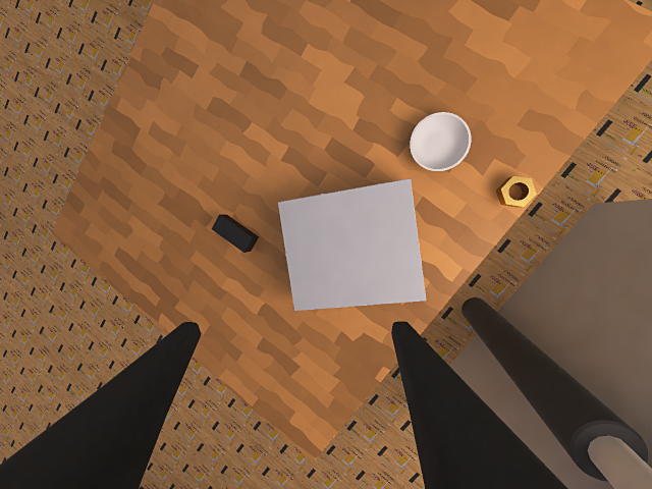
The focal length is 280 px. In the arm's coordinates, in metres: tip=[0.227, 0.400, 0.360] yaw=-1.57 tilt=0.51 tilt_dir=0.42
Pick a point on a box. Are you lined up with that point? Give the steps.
Box: pixel (354, 248)
Spot straight below the gripper: (359, 256)
Gap right in the image ≈ -0.008 m
Gap up in the image ≈ 0.012 m
Image right, in the arm's axes = (cos(yaw), sin(yaw)) = (cos(-1.57), sin(-1.57)) = (0.001, -1.000)
Image up, in the arm's axes = (-sin(yaw), cos(yaw)) = (1.000, 0.001)
Move = gap right * image right + gap up * image up = -0.008 * (0.001, -1.000) + 0.012 * (1.000, 0.001) = (0.012, 0.008) m
Goal = tip + move = (0.227, 0.400) + (0.012, 0.008) = (0.239, 0.408) m
Length of the move = sqrt(0.012^2 + 0.008^2) = 0.014 m
Lined up (within 0.02 m)? 0.014 < 0.02, so yes
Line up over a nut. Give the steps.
Nut: pixel (525, 187)
Spot straight below the gripper: (359, 256)
Gap right in the image ≈ 0.222 m
Gap up in the image ≈ 0.095 m
Image right, in the arm's axes = (cos(yaw), sin(yaw)) = (cos(-1.57), sin(-1.57)) = (0.001, -1.000)
Image up, in the arm's axes = (-sin(yaw), cos(yaw)) = (1.000, 0.001)
Move = gap right * image right + gap up * image up = 0.222 * (0.001, -1.000) + 0.095 * (1.000, 0.001) = (0.095, -0.222) m
Goal = tip + move = (0.227, 0.400) + (0.095, -0.222) = (0.322, 0.178) m
Length of the move = sqrt(0.095^2 + (-0.222)^2) = 0.241 m
Lined up before the move (within 0.02 m)? 0.241 >= 0.02, so no
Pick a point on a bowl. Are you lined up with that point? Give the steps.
Bowl: pixel (440, 142)
Spot straight below the gripper: (359, 256)
Gap right in the image ≈ 0.112 m
Gap up in the image ≈ 0.166 m
Image right, in the arm's axes = (cos(yaw), sin(yaw)) = (cos(-1.57), sin(-1.57)) = (0.001, -1.000)
Image up, in the arm's axes = (-sin(yaw), cos(yaw)) = (1.000, 0.001)
Move = gap right * image right + gap up * image up = 0.112 * (0.001, -1.000) + 0.166 * (1.000, 0.001) = (0.166, -0.112) m
Goal = tip + move = (0.227, 0.400) + (0.166, -0.112) = (0.393, 0.288) m
Length of the move = sqrt(0.166^2 + (-0.112)^2) = 0.200 m
Lined up (within 0.02 m)? 0.200 >= 0.02, so no
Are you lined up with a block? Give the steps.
Block: pixel (234, 232)
Spot straight below the gripper: (359, 256)
Gap right in the image ≈ -0.220 m
Gap up in the image ≈ 0.030 m
Image right, in the arm's axes = (cos(yaw), sin(yaw)) = (cos(-1.57), sin(-1.57)) = (0.001, -1.000)
Image up, in the arm's axes = (-sin(yaw), cos(yaw)) = (1.000, 0.001)
Move = gap right * image right + gap up * image up = -0.220 * (0.001, -1.000) + 0.030 * (1.000, 0.001) = (0.030, 0.220) m
Goal = tip + move = (0.227, 0.400) + (0.030, 0.220) = (0.257, 0.620) m
Length of the move = sqrt(0.030^2 + 0.220^2) = 0.222 m
Lined up (within 0.02 m)? 0.222 >= 0.02, so no
